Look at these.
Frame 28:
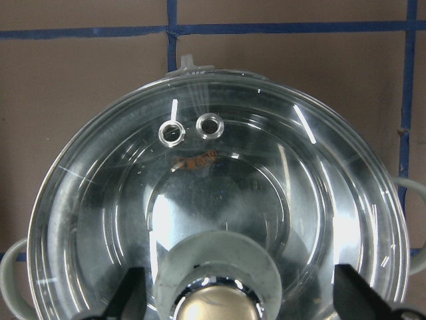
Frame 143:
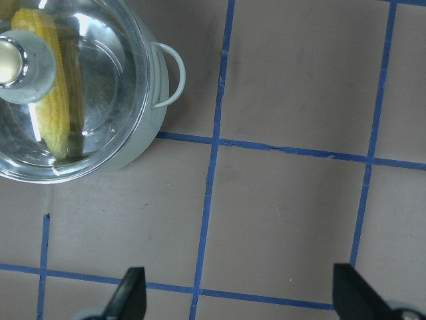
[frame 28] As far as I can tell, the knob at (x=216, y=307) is 13.8 cm from the camera.
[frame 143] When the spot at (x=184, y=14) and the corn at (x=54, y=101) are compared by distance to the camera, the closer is the corn at (x=54, y=101).
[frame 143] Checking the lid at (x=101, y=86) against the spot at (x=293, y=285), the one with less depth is the lid at (x=101, y=86).
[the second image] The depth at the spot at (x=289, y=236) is 48.5 cm.
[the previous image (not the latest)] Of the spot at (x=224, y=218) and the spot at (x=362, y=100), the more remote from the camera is the spot at (x=362, y=100).
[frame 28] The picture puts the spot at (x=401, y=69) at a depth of 31.6 cm.
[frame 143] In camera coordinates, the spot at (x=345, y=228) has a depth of 48.3 cm.
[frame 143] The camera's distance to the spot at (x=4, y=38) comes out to 27.4 cm.
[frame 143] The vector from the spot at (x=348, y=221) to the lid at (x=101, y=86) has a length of 41.8 cm.
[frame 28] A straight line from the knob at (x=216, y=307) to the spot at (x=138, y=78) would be 25.0 cm long.
